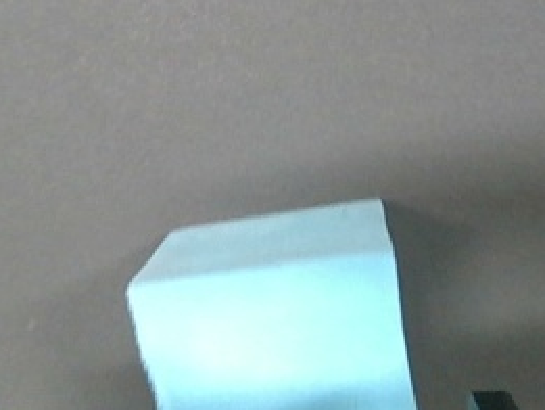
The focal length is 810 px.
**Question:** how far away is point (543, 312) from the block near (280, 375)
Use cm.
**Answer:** 9.5 cm

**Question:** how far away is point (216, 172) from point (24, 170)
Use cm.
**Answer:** 5.6 cm

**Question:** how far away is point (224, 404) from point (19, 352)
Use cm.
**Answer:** 9.5 cm

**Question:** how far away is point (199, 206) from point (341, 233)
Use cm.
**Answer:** 5.5 cm

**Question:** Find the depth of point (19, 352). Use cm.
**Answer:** 24.5 cm

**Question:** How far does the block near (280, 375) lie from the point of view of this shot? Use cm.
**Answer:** 17.4 cm

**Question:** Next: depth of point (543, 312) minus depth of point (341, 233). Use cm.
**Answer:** 3.8 cm

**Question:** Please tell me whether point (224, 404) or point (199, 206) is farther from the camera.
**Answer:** point (199, 206)

